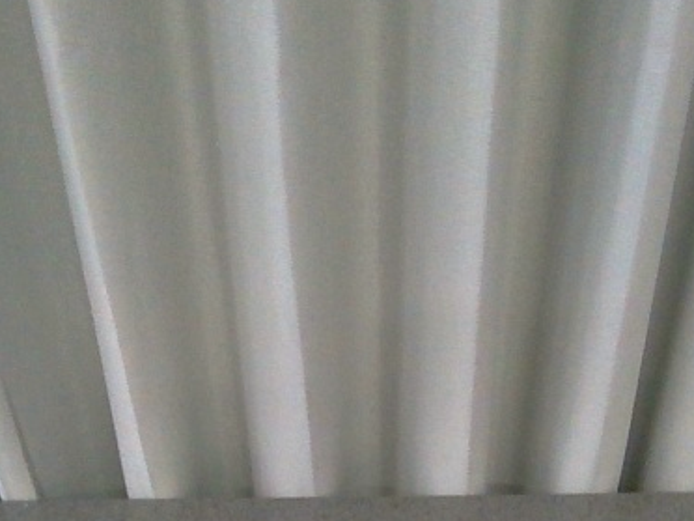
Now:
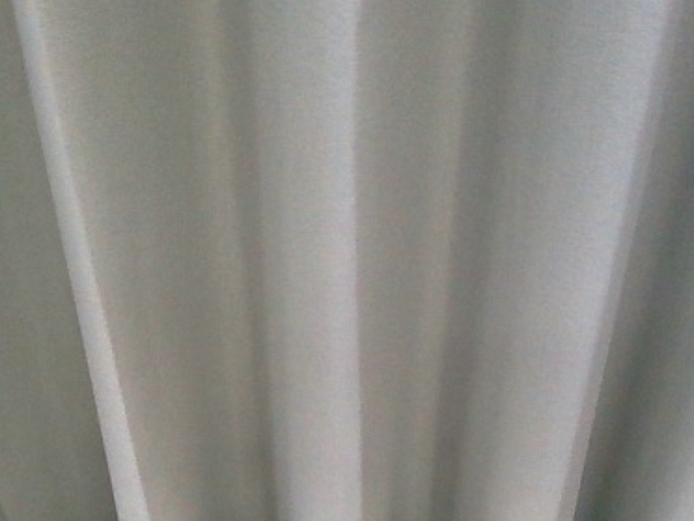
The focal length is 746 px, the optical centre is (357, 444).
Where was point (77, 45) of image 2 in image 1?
[85, 94]
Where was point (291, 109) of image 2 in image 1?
[240, 134]
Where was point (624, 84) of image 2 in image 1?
[473, 109]
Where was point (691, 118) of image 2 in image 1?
[548, 134]
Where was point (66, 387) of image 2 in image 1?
[80, 356]
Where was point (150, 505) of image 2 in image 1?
[144, 445]
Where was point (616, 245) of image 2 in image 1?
[482, 227]
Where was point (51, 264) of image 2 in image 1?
[68, 257]
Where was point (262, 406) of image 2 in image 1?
[234, 370]
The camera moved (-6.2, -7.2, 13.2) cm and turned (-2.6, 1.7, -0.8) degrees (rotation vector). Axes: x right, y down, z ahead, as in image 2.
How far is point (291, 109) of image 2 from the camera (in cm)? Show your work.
Match in image 1: (240, 134)
Lens distortion: small
Corrected for the turn = (240, 134) rotated by (2.6, -1.7, 0.8) degrees = (219, 90)
Parallax in x = 219 − 291 = -72 px
Pixels from centre = 219 − 357 = -138 px
Depth = (focal length × move right − pixels from centre × move ahead) / parallax = (746 × (-6.2) − (-138) × 13.2) / (-72) = (-4625.2 − (-1821.6)) / (-72) = -2803.6 / (-72) = 38.9 cm
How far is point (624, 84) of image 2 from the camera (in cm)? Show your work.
Match in image 1: (473, 109)
Lens distortion: small
Corrected for the turn = (473, 109) rotated by (2.6, -1.7, 0.8) degrees = (458, 71)
Parallax in x = 458 − 624 = -166 px
Pixels from centre = 458 − 357 = 101 px
Depth = (focal length × move right − pixels from centre × move ahead) / parallax = (746 × (-6.2) − 101 × 13.2) / (-166) = (-4625.2 − 1333.2) / (-166) = -5958.4 / (-166) = 35.9 cm
